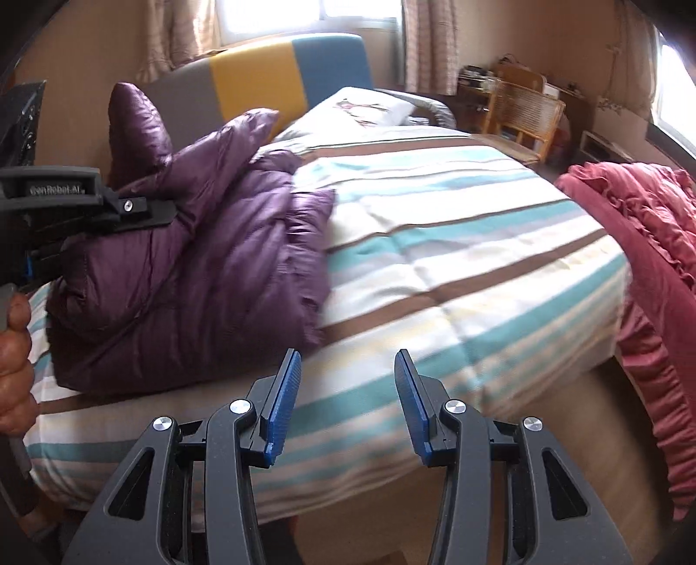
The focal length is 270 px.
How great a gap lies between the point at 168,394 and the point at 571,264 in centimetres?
39.3

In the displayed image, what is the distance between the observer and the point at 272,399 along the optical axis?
83 millimetres

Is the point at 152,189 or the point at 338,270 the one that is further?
the point at 338,270

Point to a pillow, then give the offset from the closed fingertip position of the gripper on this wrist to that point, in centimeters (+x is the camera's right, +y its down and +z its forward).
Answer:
(365,108), offset (5.7, -65.4, 61.8)

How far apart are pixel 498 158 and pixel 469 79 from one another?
1351mm

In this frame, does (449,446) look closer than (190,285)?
Yes

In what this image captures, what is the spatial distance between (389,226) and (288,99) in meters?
1.06

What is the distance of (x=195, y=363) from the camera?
0.14m

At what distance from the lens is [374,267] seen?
0.22 m

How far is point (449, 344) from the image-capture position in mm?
171

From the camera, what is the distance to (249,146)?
0.672ft

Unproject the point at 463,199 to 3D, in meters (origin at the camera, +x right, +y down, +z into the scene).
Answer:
(0.142, -0.115, 0.295)

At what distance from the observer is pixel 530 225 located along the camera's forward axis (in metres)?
0.26

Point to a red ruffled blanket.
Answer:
(644,243)

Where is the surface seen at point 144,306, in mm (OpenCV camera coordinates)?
(-137, 9, 143)

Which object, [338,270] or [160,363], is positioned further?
[338,270]

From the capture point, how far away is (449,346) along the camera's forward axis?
0.558 ft

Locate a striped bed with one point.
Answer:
[456,277]

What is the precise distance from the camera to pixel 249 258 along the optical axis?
0.17 metres

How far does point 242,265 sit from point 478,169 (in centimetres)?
38.5
